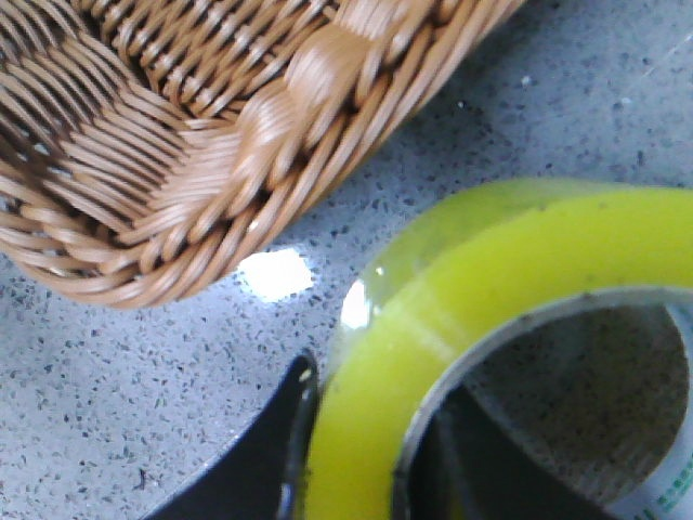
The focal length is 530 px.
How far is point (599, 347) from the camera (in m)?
0.170
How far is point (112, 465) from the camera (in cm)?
18.5
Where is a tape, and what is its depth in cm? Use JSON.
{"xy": [492, 260], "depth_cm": 7.7}
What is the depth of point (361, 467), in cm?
8.3
